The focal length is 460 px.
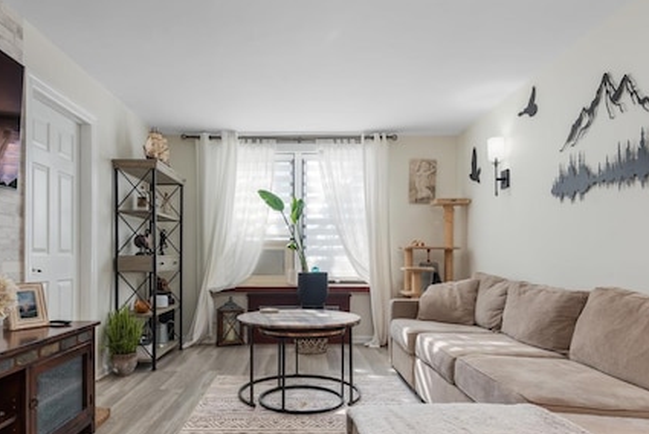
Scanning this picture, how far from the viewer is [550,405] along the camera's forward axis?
1823mm

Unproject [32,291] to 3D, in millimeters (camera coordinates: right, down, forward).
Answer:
(-1558, 396, 2350)

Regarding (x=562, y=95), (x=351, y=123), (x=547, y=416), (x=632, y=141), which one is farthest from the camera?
(x=351, y=123)

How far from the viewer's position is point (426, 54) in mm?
3395

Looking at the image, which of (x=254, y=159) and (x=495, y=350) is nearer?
(x=495, y=350)

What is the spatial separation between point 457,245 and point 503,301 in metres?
1.82

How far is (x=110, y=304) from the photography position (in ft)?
13.0

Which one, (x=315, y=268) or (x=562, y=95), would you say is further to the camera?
(x=315, y=268)

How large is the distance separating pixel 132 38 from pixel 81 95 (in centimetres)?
79

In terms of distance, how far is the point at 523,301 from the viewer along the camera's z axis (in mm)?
3222

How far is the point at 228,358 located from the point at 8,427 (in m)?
2.59

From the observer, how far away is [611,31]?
2.92 meters

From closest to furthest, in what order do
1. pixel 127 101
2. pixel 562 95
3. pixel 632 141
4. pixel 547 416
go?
pixel 547 416, pixel 632 141, pixel 562 95, pixel 127 101

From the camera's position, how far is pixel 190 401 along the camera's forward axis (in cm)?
311

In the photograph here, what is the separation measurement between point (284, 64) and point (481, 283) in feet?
7.96

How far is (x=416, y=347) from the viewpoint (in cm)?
337

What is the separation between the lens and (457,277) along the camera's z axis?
5.29 meters

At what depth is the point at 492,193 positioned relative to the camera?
459 cm

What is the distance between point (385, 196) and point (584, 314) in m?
2.92

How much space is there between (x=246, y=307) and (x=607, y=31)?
3991 millimetres

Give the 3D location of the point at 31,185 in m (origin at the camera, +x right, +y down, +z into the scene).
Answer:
(-1.90, -0.20, 2.90)

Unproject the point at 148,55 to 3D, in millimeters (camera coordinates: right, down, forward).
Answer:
(-1246, -1126, 3298)

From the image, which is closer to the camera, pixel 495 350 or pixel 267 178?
pixel 495 350
